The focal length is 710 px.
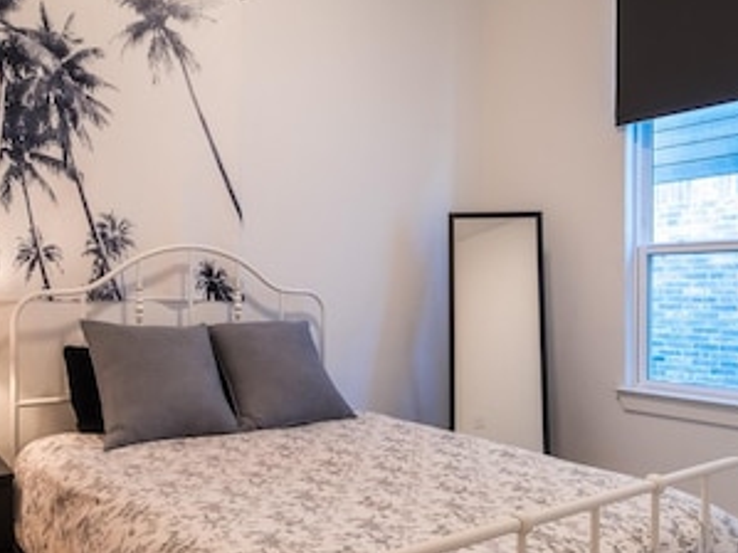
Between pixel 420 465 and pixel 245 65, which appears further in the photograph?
pixel 245 65

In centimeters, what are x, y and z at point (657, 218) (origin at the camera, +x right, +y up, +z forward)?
(137, 27, 359)

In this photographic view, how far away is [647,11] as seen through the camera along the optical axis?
349cm

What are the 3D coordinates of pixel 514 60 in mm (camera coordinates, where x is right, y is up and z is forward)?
(792, 1203, 4117)

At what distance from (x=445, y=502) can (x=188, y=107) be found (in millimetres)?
2072

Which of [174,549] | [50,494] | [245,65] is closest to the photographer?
[174,549]

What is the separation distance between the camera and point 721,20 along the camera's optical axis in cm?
323

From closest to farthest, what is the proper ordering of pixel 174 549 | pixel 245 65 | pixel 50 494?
pixel 174 549
pixel 50 494
pixel 245 65

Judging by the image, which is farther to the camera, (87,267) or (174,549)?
(87,267)

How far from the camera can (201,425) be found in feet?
8.00

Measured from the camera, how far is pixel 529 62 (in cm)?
404

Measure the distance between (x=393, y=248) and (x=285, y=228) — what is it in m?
0.69

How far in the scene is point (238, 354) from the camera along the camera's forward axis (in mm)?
2740

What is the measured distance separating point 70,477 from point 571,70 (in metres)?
3.12

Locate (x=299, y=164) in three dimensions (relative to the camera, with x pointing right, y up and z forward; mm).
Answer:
(-351, 545, 3471)

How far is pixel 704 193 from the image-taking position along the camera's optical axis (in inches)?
134

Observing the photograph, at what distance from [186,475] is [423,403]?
6.98ft

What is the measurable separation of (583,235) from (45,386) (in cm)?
267

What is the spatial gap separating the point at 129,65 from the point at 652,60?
2.36m

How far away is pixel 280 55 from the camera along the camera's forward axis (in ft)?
11.2

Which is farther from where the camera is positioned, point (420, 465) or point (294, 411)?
point (294, 411)

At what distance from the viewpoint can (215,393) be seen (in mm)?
2547

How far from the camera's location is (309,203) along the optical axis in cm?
350
